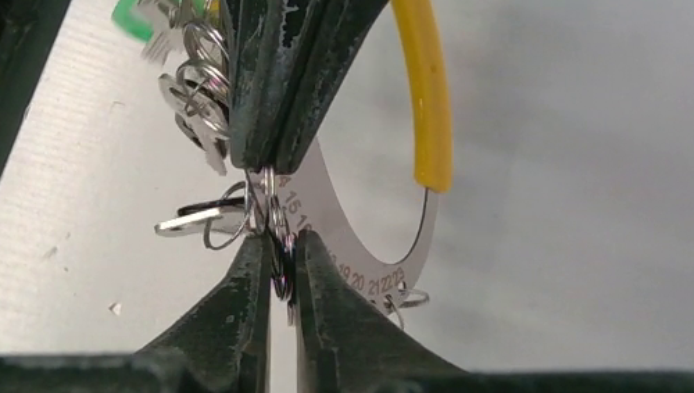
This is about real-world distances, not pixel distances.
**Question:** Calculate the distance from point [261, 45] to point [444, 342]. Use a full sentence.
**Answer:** The straight-line distance between point [261, 45] and point [444, 342] is 211 millimetres.

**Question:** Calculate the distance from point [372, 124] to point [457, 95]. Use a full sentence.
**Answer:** The straight-line distance between point [372, 124] and point [457, 95] is 46 millimetres.

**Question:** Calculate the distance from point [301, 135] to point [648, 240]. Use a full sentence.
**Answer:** The straight-line distance between point [301, 135] and point [648, 240] is 250 millimetres.

